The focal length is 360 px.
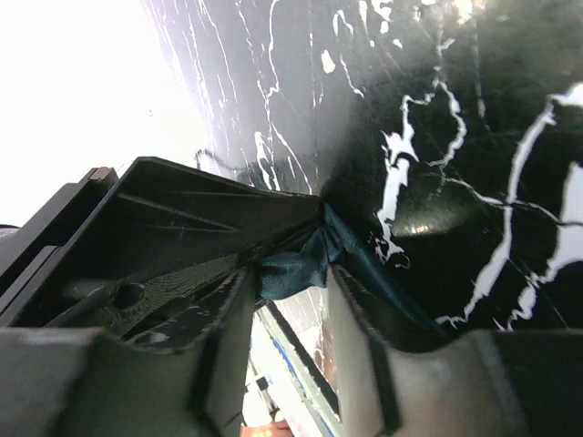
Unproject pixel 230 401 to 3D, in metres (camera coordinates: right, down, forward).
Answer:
(-0.016, 0.044, 0.087)

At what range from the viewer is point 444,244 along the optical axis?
0.095 meters

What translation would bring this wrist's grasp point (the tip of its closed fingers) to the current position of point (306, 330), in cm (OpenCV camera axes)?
(1.1, 6.5, 13.1)

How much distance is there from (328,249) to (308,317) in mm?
122

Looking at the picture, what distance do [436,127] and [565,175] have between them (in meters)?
0.028

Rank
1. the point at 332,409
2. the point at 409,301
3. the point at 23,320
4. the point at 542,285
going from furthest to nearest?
the point at 332,409, the point at 409,301, the point at 23,320, the point at 542,285

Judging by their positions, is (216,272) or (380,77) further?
(216,272)

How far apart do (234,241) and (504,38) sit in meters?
0.097

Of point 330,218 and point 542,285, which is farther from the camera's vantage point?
point 330,218

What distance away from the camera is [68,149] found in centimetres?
69.4

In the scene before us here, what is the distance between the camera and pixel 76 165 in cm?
71.9

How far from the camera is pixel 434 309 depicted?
0.112 m

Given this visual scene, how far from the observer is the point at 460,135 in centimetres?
7.6

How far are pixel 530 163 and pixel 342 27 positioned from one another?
0.197 ft

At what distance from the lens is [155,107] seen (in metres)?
0.558

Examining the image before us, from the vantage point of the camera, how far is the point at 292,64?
0.127 metres

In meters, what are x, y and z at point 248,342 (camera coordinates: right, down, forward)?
(-0.016, 0.040, 0.118)

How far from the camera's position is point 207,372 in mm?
66

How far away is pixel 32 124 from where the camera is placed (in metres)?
0.634

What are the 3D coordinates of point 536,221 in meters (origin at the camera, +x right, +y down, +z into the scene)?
(0.047, 0.000, 0.069)

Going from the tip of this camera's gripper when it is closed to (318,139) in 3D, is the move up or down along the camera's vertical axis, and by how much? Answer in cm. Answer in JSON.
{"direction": "up", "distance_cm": 5.0}

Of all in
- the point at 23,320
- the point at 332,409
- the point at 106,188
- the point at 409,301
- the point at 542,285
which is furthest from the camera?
the point at 332,409

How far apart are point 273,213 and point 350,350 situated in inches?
2.63

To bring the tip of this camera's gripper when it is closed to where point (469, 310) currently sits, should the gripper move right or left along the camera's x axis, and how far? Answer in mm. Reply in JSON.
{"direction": "right", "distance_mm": 50}

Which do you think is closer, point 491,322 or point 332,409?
point 491,322

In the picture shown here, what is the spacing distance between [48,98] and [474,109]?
752 millimetres

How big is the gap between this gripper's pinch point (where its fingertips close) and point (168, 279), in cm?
5.1
